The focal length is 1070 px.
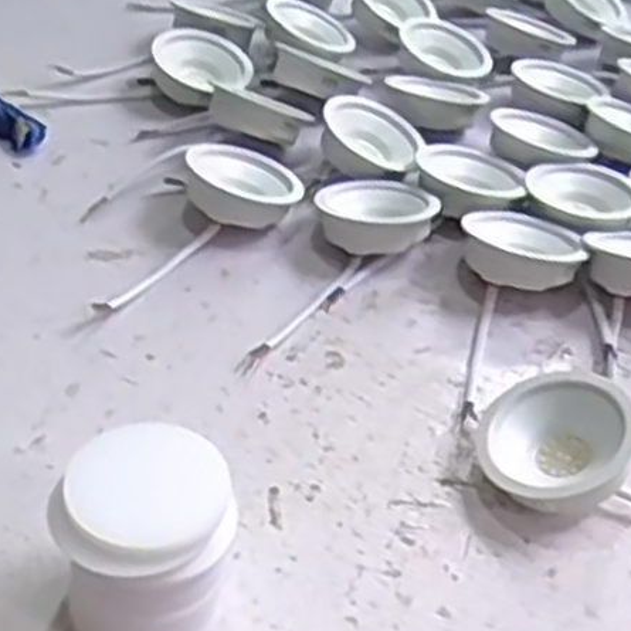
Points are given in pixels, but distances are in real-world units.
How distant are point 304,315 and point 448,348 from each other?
0.081 meters

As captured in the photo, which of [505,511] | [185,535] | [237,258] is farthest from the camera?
[237,258]

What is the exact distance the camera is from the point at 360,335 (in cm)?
58.0

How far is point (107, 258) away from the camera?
617 mm

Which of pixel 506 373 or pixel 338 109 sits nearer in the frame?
pixel 506 373

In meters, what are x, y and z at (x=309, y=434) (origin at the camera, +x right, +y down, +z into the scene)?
(-0.003, 0.058, 0.519)

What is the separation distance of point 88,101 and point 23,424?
1.070 ft

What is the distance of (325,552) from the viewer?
18.33 inches

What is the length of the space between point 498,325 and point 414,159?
0.137 meters

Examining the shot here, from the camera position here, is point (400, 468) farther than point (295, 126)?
No

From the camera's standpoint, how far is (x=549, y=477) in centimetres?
49.6

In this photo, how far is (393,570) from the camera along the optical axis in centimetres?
45.9

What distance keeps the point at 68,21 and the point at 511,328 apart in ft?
1.536

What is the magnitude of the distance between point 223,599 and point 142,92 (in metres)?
0.439

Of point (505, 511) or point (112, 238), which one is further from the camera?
point (112, 238)

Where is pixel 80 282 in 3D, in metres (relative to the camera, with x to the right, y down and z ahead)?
(-0.132, -0.018, 0.597)

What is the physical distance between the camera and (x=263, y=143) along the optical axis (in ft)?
2.273

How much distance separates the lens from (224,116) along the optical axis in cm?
69.1

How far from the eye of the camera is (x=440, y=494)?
1.624 ft

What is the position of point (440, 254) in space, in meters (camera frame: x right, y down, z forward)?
(0.075, -0.037, 0.648)

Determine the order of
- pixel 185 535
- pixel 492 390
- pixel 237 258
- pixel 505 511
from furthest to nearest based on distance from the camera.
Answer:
pixel 237 258
pixel 492 390
pixel 505 511
pixel 185 535

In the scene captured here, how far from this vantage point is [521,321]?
0.602 m

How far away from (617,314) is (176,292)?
24.6 centimetres
